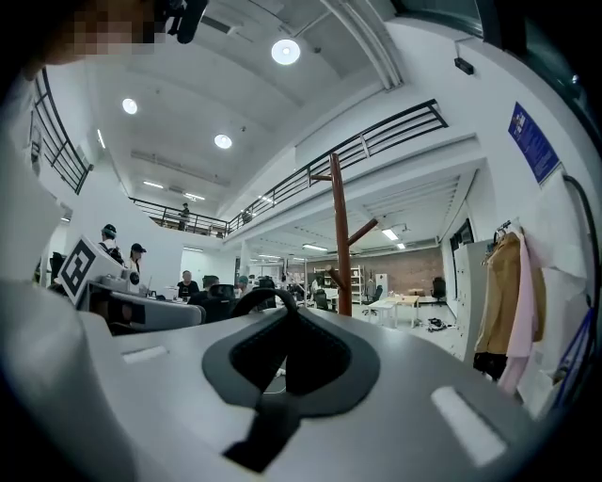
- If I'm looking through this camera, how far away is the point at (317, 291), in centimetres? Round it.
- 457 centimetres
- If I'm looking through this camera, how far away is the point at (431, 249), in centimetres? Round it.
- 463 centimetres
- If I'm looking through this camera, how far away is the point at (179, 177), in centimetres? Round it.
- 564 centimetres
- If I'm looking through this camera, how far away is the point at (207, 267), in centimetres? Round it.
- 634 centimetres
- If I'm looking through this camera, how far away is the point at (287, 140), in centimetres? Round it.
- 374 centimetres
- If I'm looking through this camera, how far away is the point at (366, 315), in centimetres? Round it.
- 461 centimetres
